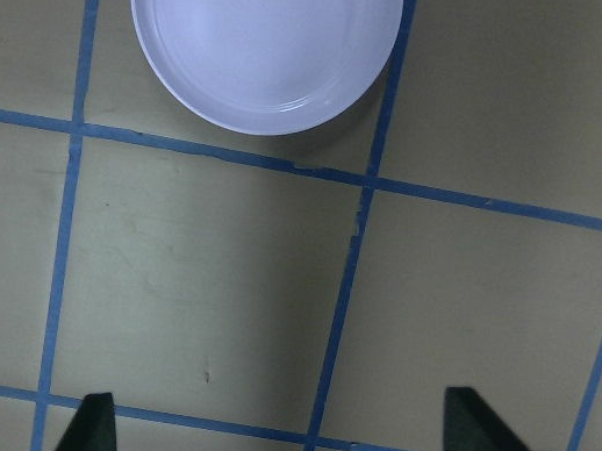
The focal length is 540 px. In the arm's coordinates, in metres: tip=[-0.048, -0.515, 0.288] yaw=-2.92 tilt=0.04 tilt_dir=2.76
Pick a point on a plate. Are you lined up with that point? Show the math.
Plate: at (269, 26)
Spot straight below the gripper: (241, 230)
Offset right in the image ~ 0.024 m
Offset up in the image ~ 0.164 m
Image right, in the arm's axes = (cos(yaw), sin(yaw)) = (cos(-2.92), sin(-2.92)) = (-0.976, -0.220)
Image up, in the arm's axes = (-sin(yaw), cos(yaw)) = (0.220, -0.976)
Move = offset right * image right + offset up * image up = 0.024 * (-0.976, -0.220) + 0.164 * (0.220, -0.976) = (0.013, -0.165) m
New position = tip + move = (-0.048, -0.515) + (0.013, -0.165) = (-0.035, -0.680) m
Length of the move = sqrt(0.013**2 + (-0.165)**2) = 0.166 m
Lined up (within 0.02 m)? 0.166 >= 0.02, so no
